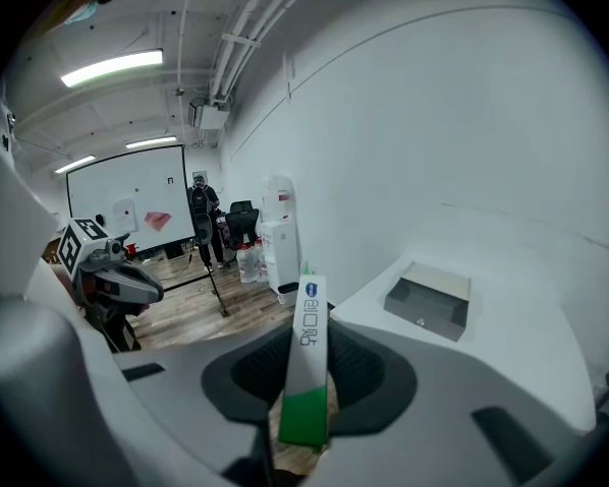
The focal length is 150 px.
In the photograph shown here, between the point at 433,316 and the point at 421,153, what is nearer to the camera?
the point at 433,316

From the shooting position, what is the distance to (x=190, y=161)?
329.4 centimetres

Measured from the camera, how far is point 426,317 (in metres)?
0.304

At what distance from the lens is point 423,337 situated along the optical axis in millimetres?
293

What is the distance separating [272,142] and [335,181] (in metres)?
1.014

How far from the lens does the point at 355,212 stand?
94.5 cm

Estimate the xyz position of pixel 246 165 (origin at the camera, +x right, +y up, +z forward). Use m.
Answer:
(-0.904, 1.225, 2.200)

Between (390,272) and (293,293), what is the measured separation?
1.010m

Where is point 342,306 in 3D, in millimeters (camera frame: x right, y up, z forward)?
(120, -199, 455)

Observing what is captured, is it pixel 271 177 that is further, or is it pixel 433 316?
pixel 271 177

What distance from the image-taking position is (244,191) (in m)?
2.479

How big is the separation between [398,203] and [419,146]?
0.304 metres

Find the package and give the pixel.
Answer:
(308, 365)

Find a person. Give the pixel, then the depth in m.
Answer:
[216,238], 2.151 m

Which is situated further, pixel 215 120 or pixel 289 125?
pixel 215 120

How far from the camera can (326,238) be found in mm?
1214

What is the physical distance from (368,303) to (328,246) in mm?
785

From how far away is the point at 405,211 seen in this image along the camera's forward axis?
0.696 metres

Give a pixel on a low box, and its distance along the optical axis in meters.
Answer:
[428, 298], 0.396 meters

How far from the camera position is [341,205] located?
102.4 centimetres
